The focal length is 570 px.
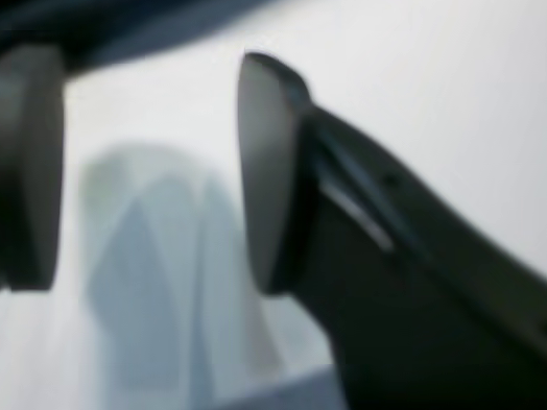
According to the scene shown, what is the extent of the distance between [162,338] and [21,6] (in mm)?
83

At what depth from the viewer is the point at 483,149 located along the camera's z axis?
0.151 metres

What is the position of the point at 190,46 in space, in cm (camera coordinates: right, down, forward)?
(-2.0, -3.9, 13.7)

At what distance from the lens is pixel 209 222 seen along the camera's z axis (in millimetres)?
128

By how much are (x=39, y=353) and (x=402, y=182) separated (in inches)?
3.10

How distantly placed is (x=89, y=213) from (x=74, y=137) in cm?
1.8

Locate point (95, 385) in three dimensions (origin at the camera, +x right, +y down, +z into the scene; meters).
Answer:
(-0.036, 0.036, 0.115)

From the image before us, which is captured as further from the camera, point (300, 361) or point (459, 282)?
point (300, 361)

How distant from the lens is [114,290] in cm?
12.0

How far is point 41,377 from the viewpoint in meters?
0.112

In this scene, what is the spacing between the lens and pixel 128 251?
12.2 centimetres

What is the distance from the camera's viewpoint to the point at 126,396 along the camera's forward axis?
4.56 inches

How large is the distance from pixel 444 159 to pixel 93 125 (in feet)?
0.274

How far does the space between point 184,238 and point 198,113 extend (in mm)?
30

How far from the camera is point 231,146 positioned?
13.4 centimetres

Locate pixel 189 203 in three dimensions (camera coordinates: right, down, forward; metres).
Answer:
(-0.019, 0.000, 0.128)

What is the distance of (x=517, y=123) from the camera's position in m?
0.155

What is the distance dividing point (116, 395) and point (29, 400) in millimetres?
17

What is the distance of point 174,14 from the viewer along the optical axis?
5.42 inches
